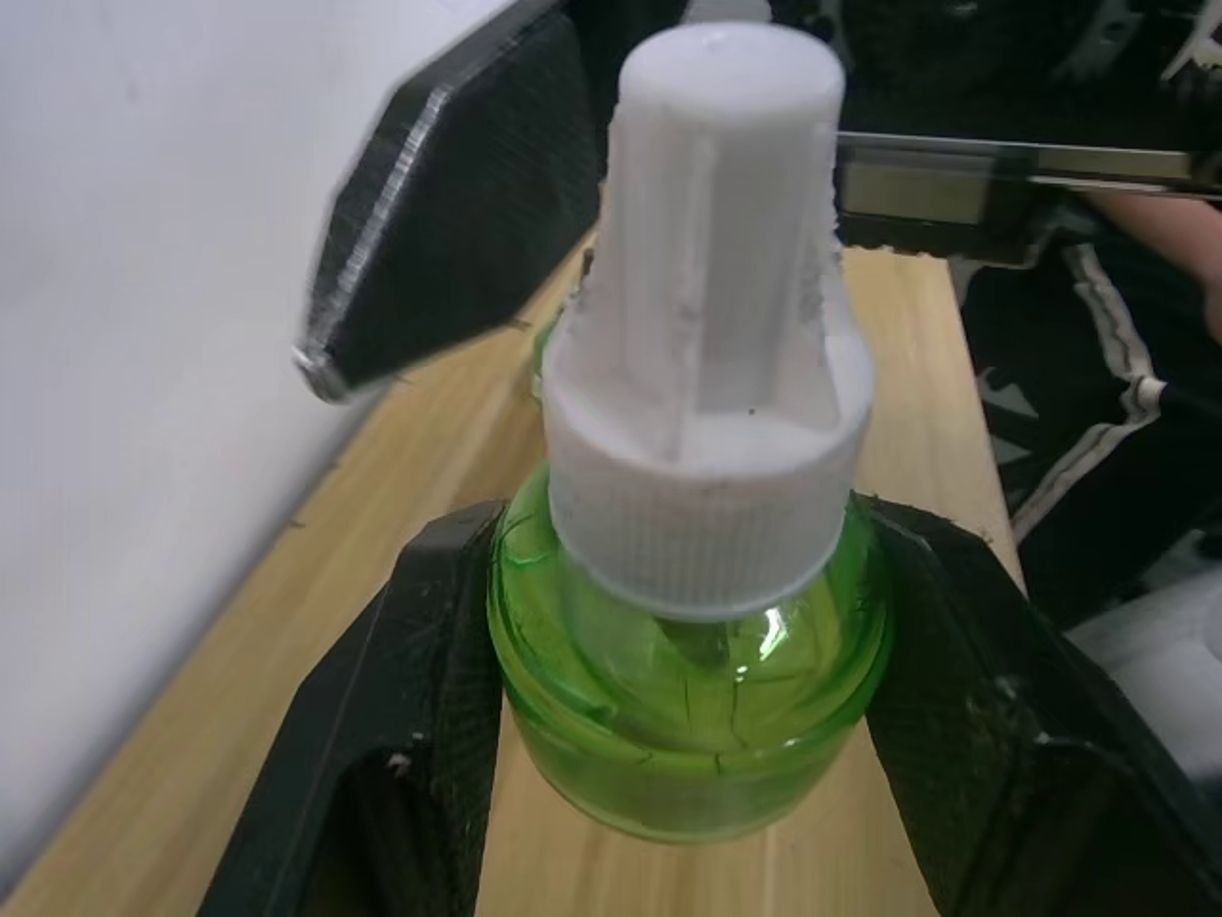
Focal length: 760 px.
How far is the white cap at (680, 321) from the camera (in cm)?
5.7
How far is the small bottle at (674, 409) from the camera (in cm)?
6.9
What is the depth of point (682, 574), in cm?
6.1
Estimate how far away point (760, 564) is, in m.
0.06
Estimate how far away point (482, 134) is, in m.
0.07
